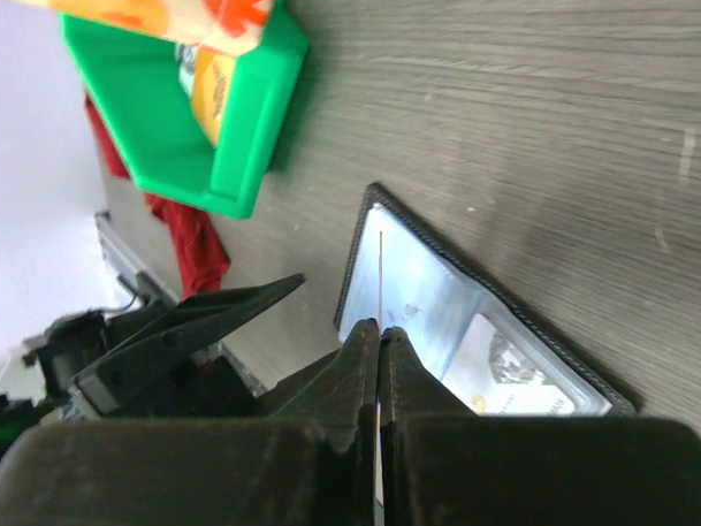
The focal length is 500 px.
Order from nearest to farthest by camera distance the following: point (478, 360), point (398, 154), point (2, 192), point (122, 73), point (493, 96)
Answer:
point (493, 96), point (478, 360), point (398, 154), point (122, 73), point (2, 192)

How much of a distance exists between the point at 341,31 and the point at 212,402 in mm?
213

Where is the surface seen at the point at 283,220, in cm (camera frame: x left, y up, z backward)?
(4.4, 2.9, -34.2)

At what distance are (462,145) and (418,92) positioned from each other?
1.27 inches

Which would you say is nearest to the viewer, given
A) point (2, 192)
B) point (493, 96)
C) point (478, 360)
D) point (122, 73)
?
point (493, 96)

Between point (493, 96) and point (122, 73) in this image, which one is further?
point (122, 73)

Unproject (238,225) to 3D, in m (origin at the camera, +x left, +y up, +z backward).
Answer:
(0.087, 0.030, -0.401)

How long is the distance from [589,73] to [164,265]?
540mm

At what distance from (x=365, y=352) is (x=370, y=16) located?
0.174 m

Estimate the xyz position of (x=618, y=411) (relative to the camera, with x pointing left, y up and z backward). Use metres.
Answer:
(-0.096, -0.053, -0.169)

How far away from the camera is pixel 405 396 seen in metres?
0.087

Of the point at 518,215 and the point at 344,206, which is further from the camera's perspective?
the point at 344,206

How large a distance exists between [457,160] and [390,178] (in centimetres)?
4.5

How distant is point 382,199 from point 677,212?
13.3cm

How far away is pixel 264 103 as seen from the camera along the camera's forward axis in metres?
0.254

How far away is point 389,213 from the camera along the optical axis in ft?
0.794

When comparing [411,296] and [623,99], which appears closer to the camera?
[623,99]

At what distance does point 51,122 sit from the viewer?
0.731m

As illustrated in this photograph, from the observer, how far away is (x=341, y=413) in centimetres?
8.1

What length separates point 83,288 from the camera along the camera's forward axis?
0.847 metres

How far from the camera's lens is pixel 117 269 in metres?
0.787

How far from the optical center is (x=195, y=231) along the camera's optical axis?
441 mm

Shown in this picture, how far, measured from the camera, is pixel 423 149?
0.728 feet
